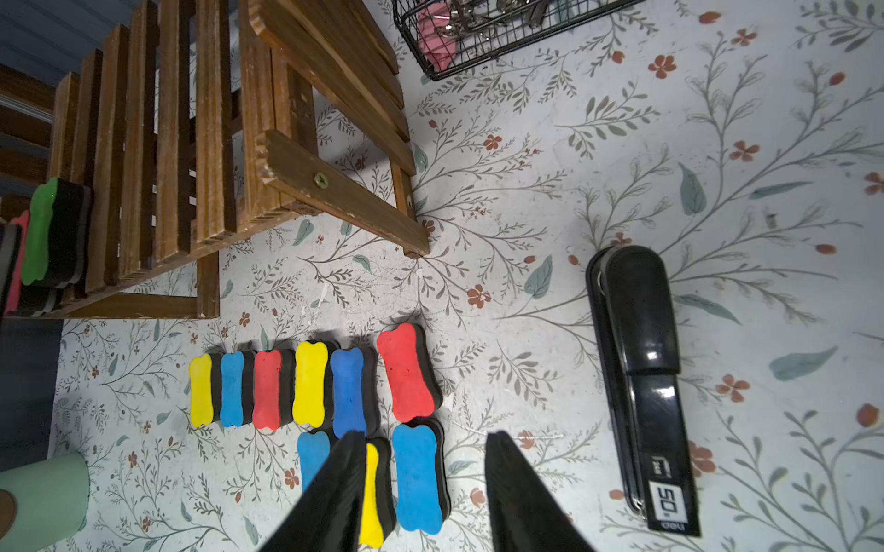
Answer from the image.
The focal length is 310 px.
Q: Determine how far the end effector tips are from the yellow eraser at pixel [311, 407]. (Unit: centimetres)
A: about 23.5 cm
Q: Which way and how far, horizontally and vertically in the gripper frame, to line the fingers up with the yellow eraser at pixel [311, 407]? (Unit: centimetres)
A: 11.1 cm left, then 14.9 cm down
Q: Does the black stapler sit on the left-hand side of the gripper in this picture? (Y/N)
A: N
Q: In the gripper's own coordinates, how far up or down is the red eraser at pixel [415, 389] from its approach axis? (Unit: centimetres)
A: 10.5 cm down
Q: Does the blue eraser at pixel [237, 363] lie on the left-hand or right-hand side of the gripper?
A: left
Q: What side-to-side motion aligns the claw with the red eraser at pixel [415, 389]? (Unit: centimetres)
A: 1.1 cm left
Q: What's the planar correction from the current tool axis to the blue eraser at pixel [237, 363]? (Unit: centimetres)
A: 21.0 cm left, then 14.9 cm down
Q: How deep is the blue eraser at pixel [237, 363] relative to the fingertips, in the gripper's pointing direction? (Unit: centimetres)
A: about 19.8 cm
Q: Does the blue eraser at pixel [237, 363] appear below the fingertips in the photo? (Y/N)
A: N
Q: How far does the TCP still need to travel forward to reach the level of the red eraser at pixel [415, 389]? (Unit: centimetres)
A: about 12.2 cm
